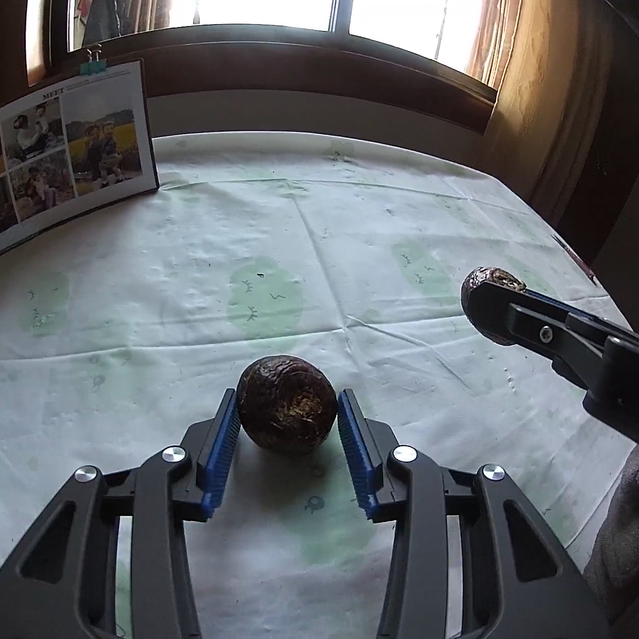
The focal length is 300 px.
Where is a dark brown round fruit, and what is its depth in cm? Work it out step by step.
Position in the image: (285, 400)
Edges: (237, 387), (332, 422)
Size in pixels = √((332 - 237)² + (422 - 387)²) = 101 px
Physical size ≈ 3.9 cm
Depth = focal length · physical size / size in pixels = 300 · 3.9 / 101 = 11.6 cm
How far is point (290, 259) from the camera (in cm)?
20.0
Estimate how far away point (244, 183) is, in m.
0.270
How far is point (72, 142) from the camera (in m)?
0.185
